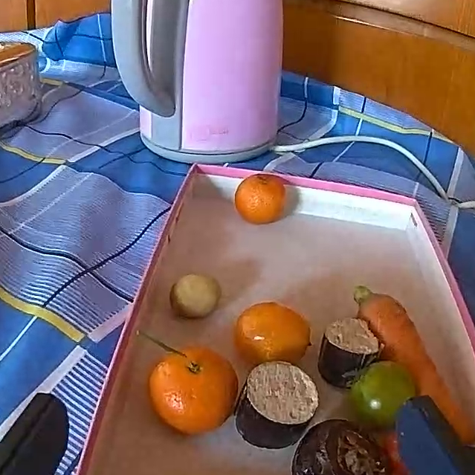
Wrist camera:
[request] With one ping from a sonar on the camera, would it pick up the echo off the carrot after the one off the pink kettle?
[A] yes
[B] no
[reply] [B] no
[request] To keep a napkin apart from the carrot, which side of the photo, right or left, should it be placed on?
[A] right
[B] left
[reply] [B] left
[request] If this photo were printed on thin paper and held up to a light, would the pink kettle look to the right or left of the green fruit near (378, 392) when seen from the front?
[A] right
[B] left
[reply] [B] left
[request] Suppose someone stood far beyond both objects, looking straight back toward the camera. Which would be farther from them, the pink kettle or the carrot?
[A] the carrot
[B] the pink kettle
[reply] [A] the carrot
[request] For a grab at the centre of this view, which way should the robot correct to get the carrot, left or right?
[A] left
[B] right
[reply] [B] right
